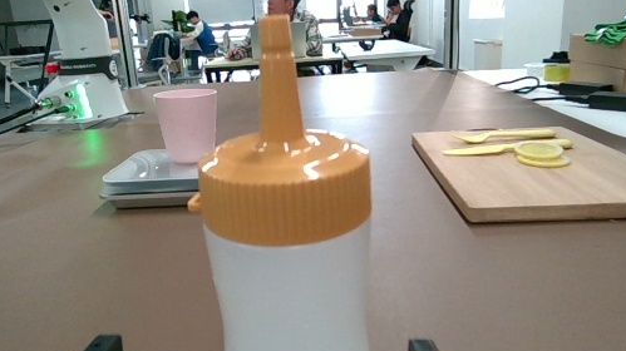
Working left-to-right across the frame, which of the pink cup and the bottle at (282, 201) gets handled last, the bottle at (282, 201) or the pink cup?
the bottle
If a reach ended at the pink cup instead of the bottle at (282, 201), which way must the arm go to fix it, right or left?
right
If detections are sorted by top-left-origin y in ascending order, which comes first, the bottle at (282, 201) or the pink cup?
the pink cup
